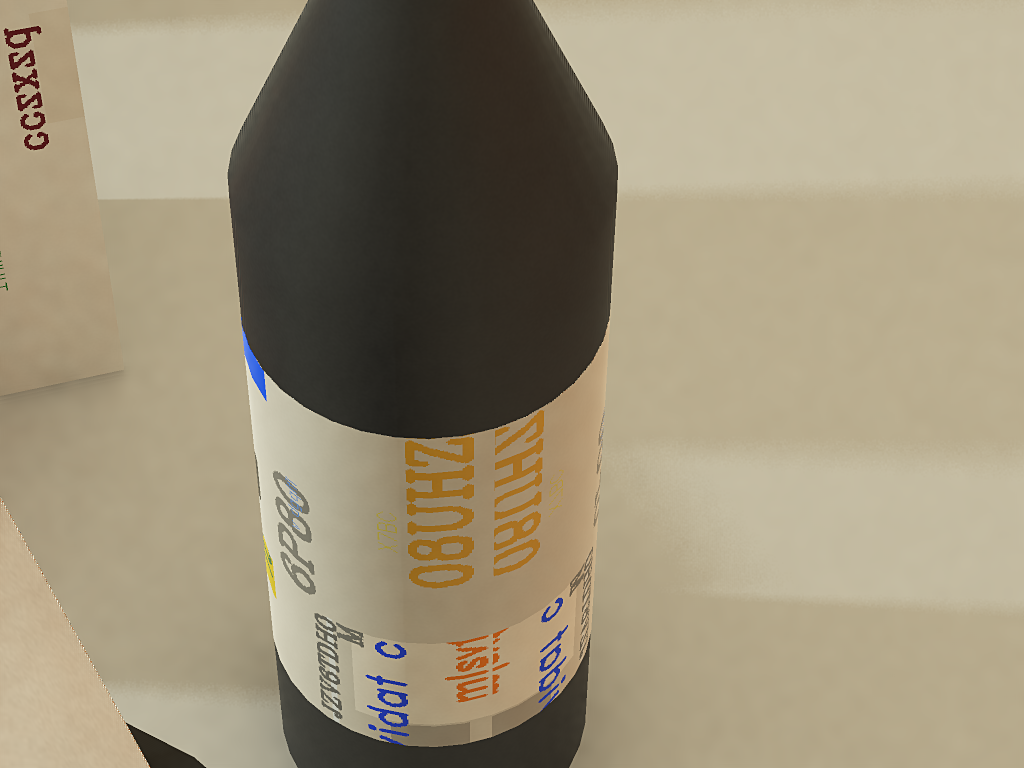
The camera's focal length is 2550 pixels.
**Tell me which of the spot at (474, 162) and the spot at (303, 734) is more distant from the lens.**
That would be the spot at (303, 734).

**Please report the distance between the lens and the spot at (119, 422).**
Around 695 millimetres.

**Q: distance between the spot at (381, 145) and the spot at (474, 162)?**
My estimate is 17 millimetres.

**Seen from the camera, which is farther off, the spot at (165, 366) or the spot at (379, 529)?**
That would be the spot at (165, 366).

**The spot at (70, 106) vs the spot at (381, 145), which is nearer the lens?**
The spot at (381, 145), by the look of it.

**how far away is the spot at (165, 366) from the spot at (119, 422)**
Around 23 millimetres, point to point.

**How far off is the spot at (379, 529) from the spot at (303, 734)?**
roughly 102 millimetres

